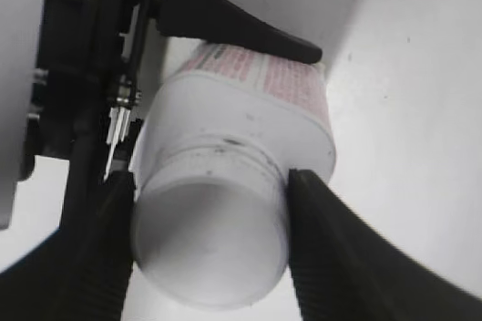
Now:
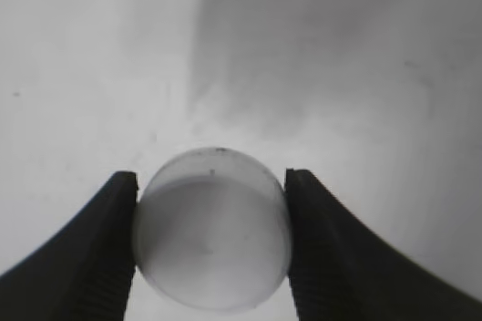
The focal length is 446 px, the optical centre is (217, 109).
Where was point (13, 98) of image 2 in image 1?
out of view
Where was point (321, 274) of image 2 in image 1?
on the gripper
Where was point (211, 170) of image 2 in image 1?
moved
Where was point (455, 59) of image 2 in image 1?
out of view
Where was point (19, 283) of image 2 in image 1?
on the gripper
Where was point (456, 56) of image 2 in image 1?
out of view
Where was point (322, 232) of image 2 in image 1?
on the gripper
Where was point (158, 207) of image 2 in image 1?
moved
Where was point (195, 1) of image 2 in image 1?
out of view
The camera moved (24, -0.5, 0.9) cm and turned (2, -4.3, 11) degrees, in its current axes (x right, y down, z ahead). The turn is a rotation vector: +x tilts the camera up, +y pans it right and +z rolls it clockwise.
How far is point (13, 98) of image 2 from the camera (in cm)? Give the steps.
Same point in image 1: out of view, so can't triangulate
Depth ≈ 18.1 cm
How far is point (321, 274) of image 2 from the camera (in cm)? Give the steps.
Same point in image 1: it moves with the camera, so can't triangulate
Depth ≈ 8.7 cm
